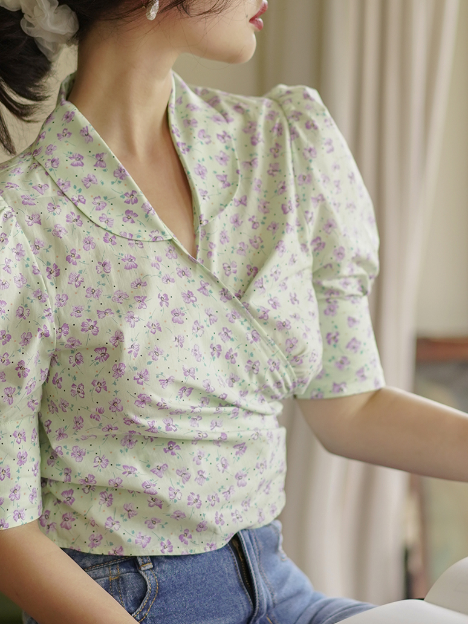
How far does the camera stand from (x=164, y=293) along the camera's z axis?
46.6 inches

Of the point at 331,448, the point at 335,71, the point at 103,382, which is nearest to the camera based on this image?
the point at 103,382

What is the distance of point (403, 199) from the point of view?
215 centimetres

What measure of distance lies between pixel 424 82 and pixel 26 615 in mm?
1381

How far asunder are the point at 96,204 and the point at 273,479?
0.39 metres

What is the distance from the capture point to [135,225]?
121 cm

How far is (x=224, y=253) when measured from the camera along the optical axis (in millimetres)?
1251

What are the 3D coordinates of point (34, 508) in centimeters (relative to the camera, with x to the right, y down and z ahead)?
(-21, 21, 112)

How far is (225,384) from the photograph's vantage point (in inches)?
47.4

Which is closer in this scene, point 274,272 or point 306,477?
point 274,272

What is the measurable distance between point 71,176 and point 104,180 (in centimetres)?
4

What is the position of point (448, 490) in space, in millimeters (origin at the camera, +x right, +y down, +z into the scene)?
(423, 352, 2118)

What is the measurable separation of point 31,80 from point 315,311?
0.44 meters

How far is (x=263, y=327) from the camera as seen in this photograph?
1234 millimetres

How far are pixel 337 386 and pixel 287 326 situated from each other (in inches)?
5.4

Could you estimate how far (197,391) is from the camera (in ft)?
3.88

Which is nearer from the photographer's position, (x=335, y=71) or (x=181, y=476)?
(x=181, y=476)

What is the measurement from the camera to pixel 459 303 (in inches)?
93.8

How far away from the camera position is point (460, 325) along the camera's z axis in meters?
2.38

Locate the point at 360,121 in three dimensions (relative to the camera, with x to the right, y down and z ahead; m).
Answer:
(0.25, -0.38, 2.16)

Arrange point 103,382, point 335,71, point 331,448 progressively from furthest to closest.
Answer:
point 335,71, point 331,448, point 103,382

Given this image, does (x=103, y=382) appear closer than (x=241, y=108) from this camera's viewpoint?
Yes

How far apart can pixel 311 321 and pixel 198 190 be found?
21 centimetres
